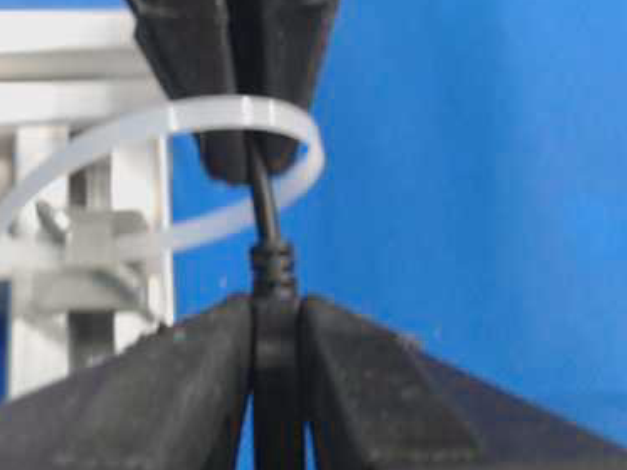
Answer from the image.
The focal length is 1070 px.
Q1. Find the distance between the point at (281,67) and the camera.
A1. 15 cm

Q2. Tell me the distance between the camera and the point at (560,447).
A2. 8 cm

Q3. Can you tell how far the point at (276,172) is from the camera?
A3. 16 cm

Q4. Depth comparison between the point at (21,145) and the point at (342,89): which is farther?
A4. the point at (342,89)

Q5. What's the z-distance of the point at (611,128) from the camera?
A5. 25 cm

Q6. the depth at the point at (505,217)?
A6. 24 cm

